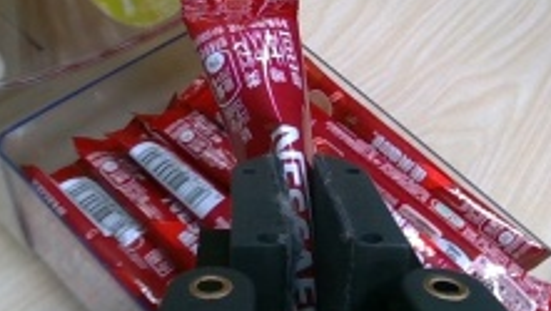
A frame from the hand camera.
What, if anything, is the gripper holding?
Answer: It is holding a red Nescafe stick packet upright between its jaws.
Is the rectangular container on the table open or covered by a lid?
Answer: The container is open at the top.
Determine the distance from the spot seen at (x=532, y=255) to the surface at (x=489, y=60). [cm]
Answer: 21.2 centimeters
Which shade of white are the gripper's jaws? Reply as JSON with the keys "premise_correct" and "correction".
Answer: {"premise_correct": false, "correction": "The gripper's jaws are black, not white."}
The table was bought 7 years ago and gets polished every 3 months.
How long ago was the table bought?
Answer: 7 years ago
